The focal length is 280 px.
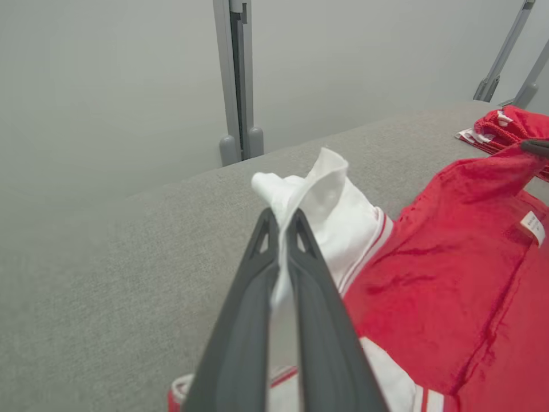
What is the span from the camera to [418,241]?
265 millimetres

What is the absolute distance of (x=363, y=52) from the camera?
0.683m

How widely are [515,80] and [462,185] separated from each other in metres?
1.175

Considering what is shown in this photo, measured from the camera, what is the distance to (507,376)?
17.9 centimetres

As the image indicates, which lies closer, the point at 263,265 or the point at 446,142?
the point at 263,265

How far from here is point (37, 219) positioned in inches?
22.51

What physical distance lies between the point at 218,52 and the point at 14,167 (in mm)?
421

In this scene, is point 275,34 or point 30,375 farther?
point 275,34

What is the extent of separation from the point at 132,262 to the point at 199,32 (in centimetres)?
42.7

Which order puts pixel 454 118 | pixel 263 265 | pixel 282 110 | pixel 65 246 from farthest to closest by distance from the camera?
1. pixel 282 110
2. pixel 454 118
3. pixel 65 246
4. pixel 263 265

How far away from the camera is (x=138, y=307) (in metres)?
0.241

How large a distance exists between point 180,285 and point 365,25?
700 mm

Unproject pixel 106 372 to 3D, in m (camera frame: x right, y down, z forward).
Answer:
(-0.122, 0.120, 0.206)

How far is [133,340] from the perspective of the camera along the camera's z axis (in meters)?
0.221

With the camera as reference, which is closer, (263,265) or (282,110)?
(263,265)

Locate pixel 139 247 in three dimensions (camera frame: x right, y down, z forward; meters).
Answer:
(-0.137, 0.042, 0.290)

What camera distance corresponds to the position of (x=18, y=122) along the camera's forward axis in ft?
1.497

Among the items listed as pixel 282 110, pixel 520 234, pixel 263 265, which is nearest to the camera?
pixel 263 265

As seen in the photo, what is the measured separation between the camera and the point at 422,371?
190mm

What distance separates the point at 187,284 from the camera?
0.254 m

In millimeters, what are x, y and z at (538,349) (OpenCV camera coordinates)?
(197, 107, 191)

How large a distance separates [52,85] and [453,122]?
0.679m

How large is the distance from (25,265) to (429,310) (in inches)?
14.92
